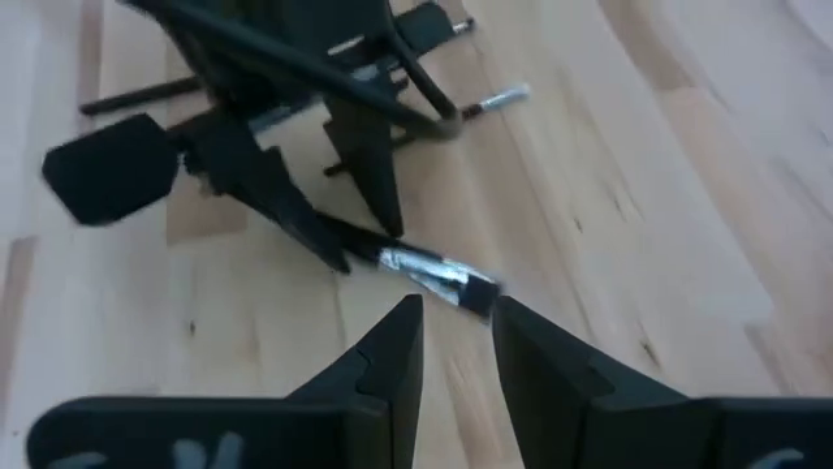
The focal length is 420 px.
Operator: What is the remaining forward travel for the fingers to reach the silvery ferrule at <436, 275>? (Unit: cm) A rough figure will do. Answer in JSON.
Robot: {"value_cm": 10}
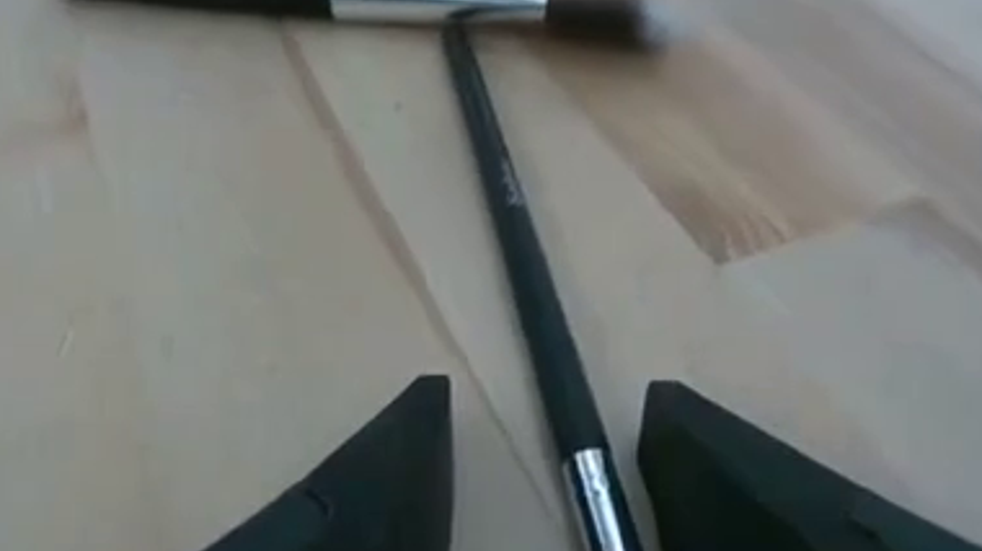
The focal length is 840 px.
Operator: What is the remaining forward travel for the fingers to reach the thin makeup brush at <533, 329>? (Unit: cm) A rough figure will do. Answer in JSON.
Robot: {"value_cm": 2}
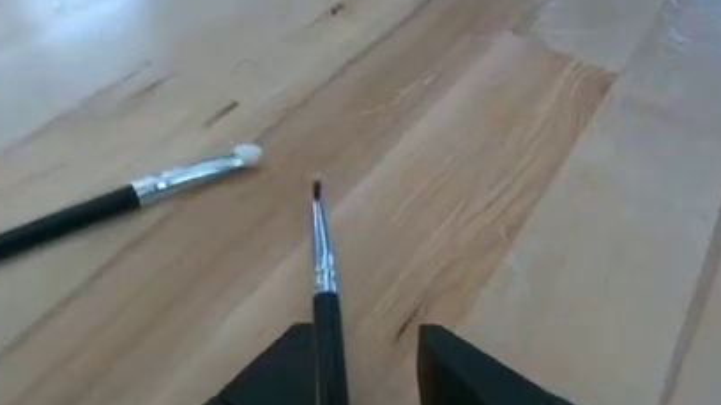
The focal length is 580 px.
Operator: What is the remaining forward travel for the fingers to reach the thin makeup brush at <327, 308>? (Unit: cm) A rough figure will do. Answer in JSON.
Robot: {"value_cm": 3}
